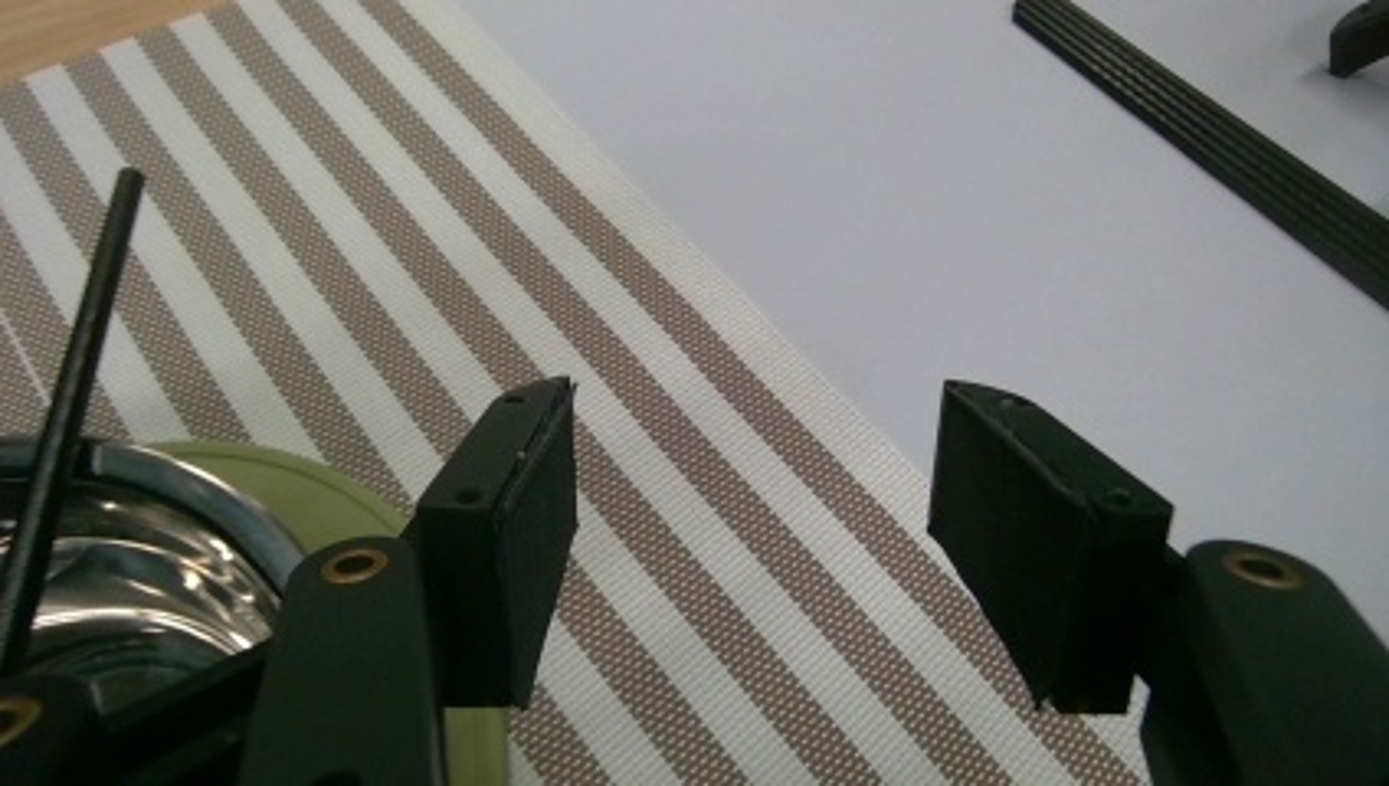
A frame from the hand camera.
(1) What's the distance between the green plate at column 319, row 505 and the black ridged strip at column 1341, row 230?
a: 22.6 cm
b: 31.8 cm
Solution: b
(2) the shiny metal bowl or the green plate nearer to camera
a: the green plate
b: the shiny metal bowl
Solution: b
